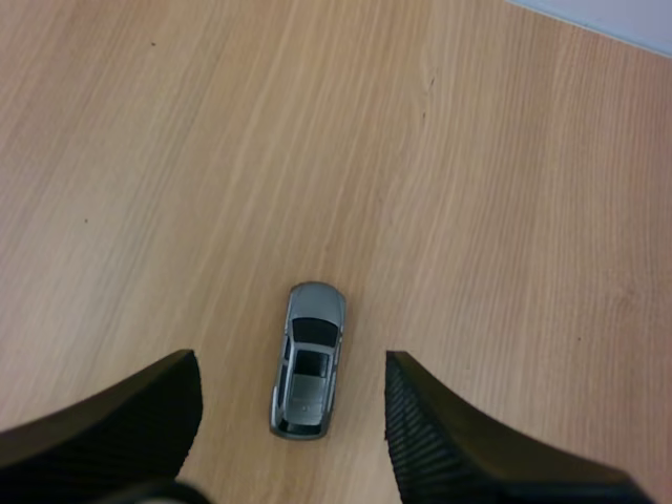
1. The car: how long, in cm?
6.6
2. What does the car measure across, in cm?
2.5
